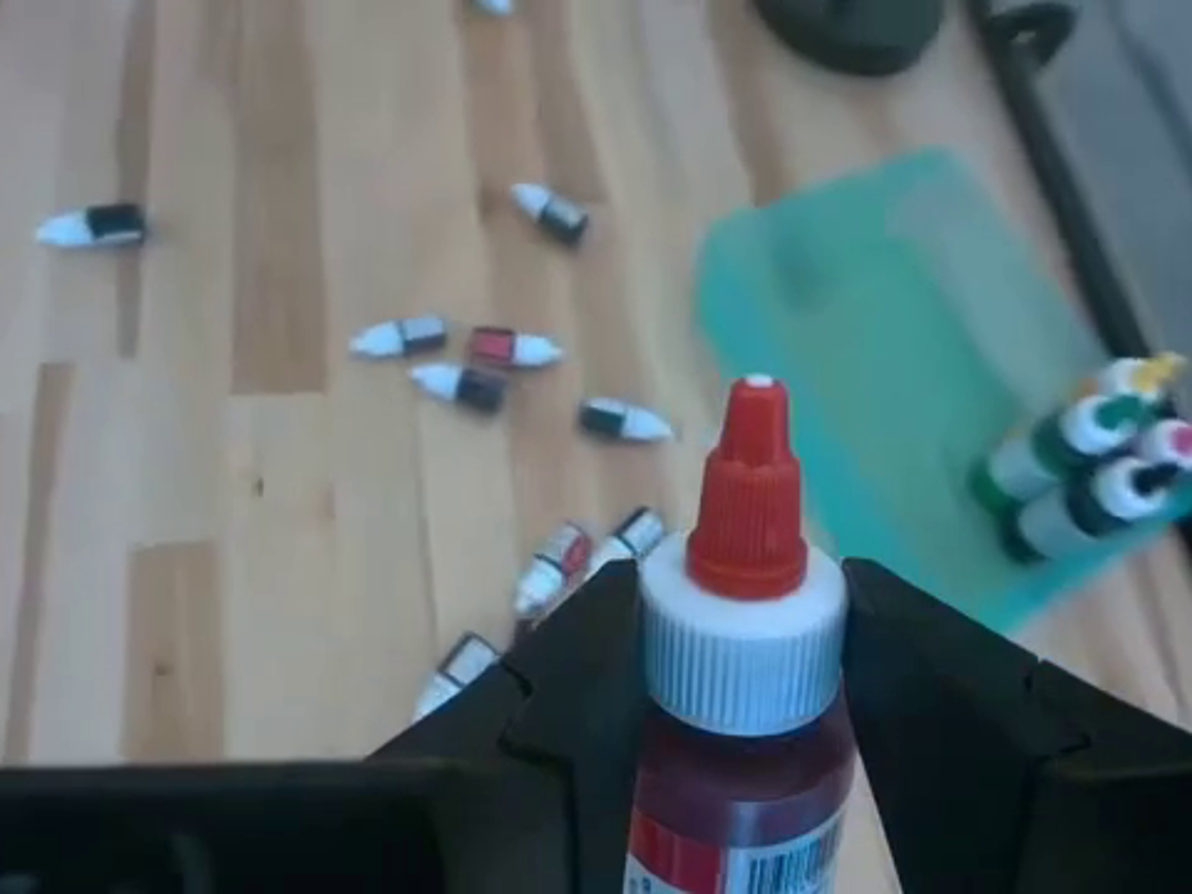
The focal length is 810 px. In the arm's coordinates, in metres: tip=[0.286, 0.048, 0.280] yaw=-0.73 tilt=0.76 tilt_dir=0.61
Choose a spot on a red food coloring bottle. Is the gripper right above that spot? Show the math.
Red food coloring bottle: pixel (733, 649)
Spot straight below the gripper: (741, 589)
Error right in the image ≈ -0.006 m
Error up in the image ≈ -0.010 m
Image right, in the arm's axes = (cos(yaw), sin(yaw)) = (cos(-0.73), sin(-0.73)) = (0.745, -0.667)
Image up, in the arm's axes = (-sin(yaw), cos(yaw)) = (0.667, 0.745)
Move = error right × image right + error up × image up = -0.006 × (0.745, -0.667) + (-0.010) × (0.667, 0.745) = (-0.011, -0.003) m
Goal = tip + move = (0.286, 0.048) + (-0.011, -0.003) = (0.275, 0.045) m
Length of the move = √((-0.011)² + (-0.003)²) = 0.011 m
Lined up (within 0.02 m)? 0.011 < 0.02, so yes
